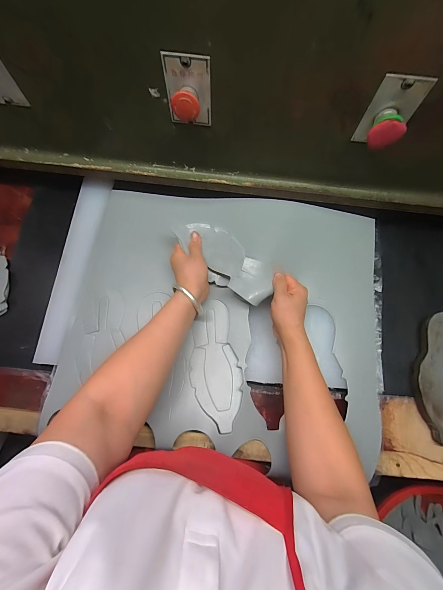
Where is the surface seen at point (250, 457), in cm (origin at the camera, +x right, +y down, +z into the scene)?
(4.5, 25.7, 41.8)

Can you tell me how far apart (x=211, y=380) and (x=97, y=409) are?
0.187 m

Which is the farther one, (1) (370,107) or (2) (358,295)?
(2) (358,295)

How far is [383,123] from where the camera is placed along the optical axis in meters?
0.340

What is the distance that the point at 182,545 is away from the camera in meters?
0.192

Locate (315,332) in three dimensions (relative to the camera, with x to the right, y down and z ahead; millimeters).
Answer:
(168, 67, 473)

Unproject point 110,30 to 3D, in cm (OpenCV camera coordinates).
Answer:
(-12.8, -30.7, 30.7)

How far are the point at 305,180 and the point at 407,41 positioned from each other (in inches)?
8.51

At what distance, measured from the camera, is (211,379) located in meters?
0.432

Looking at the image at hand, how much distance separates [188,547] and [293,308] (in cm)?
29.0

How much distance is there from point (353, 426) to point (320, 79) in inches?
20.02

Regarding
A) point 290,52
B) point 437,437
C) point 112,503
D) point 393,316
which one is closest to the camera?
point 112,503

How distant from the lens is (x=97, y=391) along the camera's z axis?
300 millimetres

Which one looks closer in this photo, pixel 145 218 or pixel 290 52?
pixel 290 52

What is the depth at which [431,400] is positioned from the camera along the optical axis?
440 millimetres

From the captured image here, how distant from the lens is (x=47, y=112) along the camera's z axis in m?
0.422

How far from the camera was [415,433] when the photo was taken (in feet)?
1.475

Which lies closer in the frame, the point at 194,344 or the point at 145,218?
the point at 194,344

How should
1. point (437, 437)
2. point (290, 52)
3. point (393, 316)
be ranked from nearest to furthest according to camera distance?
point (290, 52) < point (437, 437) < point (393, 316)

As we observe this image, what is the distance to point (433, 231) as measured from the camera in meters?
0.542

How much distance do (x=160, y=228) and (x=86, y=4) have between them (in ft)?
0.972

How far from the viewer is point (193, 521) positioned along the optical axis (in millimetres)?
207

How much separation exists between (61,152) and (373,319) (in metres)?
0.652
